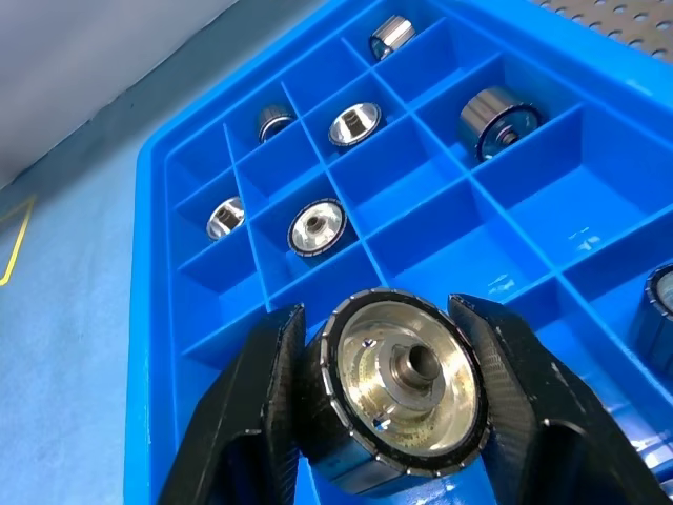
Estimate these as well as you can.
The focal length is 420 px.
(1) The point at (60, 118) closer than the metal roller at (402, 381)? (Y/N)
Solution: N.
